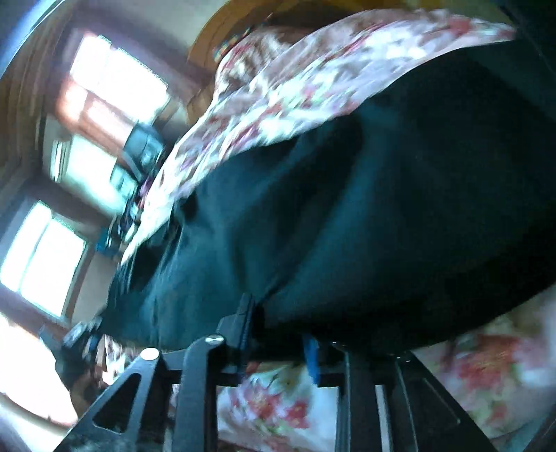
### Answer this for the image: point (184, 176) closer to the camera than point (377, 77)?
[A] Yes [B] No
[B]

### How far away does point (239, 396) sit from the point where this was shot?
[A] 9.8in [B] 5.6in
[B]

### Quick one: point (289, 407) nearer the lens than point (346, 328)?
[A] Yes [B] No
[B]

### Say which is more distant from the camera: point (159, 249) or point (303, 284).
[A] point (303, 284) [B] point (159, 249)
[B]

